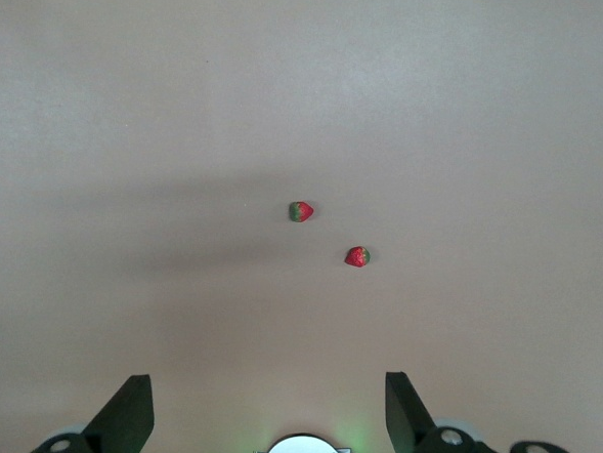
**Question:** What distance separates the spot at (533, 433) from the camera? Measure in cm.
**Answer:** 73.7 centimeters

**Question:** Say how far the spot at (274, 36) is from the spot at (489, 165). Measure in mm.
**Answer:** 372 millimeters

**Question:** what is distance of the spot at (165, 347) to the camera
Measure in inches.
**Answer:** 27.6 inches

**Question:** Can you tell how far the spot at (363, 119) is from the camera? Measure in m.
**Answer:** 0.593 meters

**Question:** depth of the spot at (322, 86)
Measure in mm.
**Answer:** 581 millimeters

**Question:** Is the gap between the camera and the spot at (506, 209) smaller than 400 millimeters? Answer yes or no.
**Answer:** no

